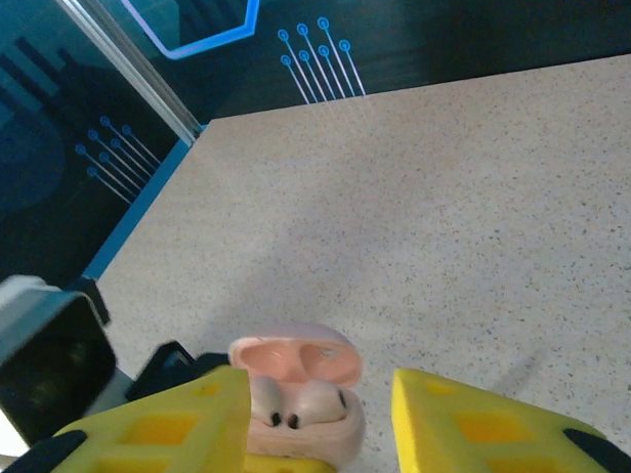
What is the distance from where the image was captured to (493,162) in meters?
0.446

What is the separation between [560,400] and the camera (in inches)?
11.31

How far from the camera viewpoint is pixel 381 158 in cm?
53.4

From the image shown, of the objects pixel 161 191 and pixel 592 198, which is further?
pixel 161 191

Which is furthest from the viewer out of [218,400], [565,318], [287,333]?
[565,318]

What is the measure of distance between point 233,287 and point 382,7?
41.2 centimetres

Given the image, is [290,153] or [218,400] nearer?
[218,400]

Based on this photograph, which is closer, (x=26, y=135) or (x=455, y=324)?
(x=455, y=324)

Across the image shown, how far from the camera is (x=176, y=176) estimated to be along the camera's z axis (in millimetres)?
770

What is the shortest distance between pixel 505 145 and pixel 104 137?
27.25 inches

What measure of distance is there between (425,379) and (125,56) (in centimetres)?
85.1

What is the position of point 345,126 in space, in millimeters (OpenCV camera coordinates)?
(46, -169, 616)

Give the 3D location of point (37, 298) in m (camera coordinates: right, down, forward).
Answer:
(-0.095, 0.021, 0.134)

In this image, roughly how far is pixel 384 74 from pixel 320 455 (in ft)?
1.900

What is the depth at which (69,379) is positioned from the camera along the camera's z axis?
0.134 meters

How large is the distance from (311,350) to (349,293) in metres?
0.291

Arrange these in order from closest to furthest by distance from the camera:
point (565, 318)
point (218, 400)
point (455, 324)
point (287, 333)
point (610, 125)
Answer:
point (218, 400), point (287, 333), point (565, 318), point (455, 324), point (610, 125)

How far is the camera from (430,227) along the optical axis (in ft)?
1.412

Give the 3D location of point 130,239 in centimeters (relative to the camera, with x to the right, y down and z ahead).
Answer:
(-32.8, 0.5, 70.7)

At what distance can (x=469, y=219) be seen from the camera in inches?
16.32

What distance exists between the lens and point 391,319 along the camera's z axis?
15.23 inches

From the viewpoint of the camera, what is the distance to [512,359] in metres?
0.318

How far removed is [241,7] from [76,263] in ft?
1.732
